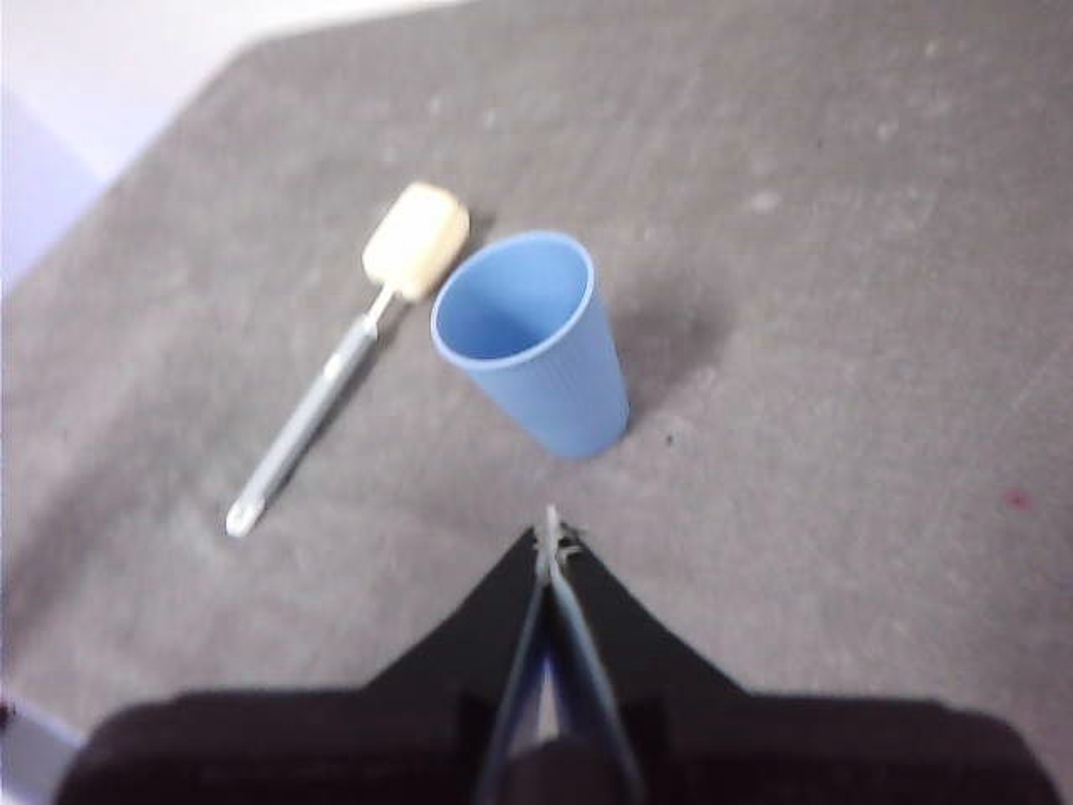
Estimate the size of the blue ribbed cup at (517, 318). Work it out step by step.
Real span ~ 11.4 cm
Endpoints: (497, 243), (553, 452)
Apparent span = sqrt((553 - 497)**2 + (452 - 243)**2) = 216 px
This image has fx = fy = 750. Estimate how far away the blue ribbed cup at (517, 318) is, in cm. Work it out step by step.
Depth = focal length * real span / apparent span = 750 * 11.4 / 216 = 39.6 cm
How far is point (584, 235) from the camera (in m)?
0.52
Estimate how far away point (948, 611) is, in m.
0.31
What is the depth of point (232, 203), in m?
0.73
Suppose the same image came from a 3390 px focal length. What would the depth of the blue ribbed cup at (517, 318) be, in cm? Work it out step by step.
Depth = focal length * real span / apparent span = 3390 * 11.4 / 216 = 178.9 cm
